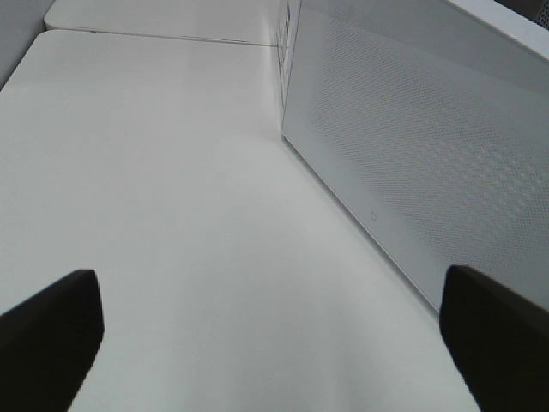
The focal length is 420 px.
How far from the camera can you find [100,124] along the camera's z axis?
52.3cm

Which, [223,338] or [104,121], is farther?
[104,121]

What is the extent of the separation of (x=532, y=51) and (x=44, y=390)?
0.26 metres

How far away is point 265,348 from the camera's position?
1.152 ft

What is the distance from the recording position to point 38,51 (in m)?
0.62

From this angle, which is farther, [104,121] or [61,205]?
[104,121]

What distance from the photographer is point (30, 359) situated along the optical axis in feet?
0.29

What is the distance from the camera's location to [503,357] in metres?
0.09

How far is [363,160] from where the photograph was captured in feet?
1.33

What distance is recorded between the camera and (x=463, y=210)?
1.042 feet

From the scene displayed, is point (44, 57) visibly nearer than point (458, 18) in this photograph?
No

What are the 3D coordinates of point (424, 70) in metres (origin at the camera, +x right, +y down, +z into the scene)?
(0.110, -0.085, 0.310)

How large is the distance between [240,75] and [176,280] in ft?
1.15

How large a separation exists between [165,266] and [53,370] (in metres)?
0.31

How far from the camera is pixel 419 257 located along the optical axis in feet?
1.26

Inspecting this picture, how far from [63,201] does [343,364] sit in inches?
12.34

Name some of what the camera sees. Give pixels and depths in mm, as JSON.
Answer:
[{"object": "microwave door", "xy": [413, 147], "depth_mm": 343}]

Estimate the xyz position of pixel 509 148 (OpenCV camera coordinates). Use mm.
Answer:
(149, -24, 269)
